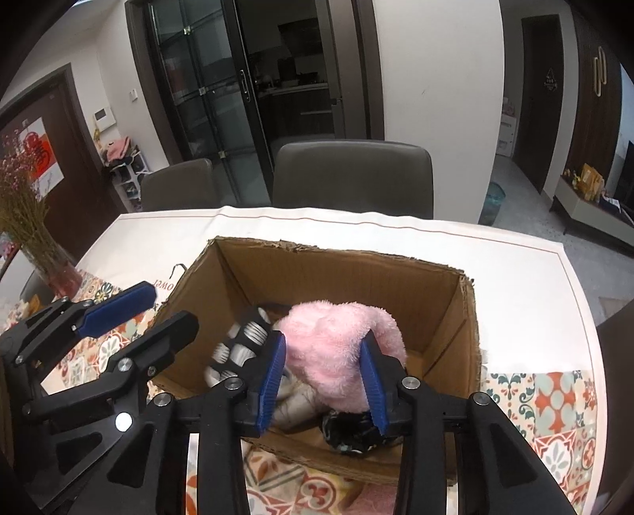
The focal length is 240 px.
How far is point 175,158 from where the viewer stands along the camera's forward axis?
1.509 meters

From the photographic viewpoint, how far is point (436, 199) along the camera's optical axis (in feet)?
4.033

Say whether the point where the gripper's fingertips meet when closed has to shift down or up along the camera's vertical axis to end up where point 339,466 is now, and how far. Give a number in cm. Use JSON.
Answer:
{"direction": "down", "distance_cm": 6.2}

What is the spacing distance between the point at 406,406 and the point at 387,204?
490mm

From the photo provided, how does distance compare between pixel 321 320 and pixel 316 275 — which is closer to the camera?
pixel 321 320

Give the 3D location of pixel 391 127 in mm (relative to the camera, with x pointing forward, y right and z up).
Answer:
(1009, 343, 710)

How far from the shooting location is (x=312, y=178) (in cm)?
53.4

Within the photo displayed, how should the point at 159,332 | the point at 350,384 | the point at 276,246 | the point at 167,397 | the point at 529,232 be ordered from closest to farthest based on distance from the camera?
the point at 167,397, the point at 159,332, the point at 350,384, the point at 276,246, the point at 529,232

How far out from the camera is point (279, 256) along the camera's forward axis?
0.696ft

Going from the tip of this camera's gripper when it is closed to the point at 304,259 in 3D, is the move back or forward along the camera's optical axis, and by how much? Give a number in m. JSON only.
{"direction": "forward", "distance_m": 0.075}

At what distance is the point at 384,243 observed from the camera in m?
0.410

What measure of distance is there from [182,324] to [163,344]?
0.052 ft

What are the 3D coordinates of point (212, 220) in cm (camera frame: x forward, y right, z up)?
(54.4, -26.4, 12.8)

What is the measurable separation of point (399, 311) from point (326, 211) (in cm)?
32.2

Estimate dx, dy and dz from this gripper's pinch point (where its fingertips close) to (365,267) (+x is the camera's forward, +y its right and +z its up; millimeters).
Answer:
(59, 34, 41)

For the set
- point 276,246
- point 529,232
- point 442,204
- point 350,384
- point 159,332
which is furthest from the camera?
point 529,232

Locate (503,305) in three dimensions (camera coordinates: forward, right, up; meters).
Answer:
(0.291, 0.273, -0.049)

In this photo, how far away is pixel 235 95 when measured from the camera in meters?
1.136

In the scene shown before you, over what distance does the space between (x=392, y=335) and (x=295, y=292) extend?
129 mm

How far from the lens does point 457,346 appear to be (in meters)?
0.151

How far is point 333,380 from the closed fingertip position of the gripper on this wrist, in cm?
2.3

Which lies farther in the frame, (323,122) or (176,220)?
(323,122)

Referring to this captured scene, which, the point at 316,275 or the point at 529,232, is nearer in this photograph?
the point at 316,275

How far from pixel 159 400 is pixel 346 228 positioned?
0.420 metres

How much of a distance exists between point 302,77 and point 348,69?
7.623 ft

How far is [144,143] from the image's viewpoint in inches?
54.11

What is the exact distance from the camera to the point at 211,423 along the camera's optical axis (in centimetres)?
5.6
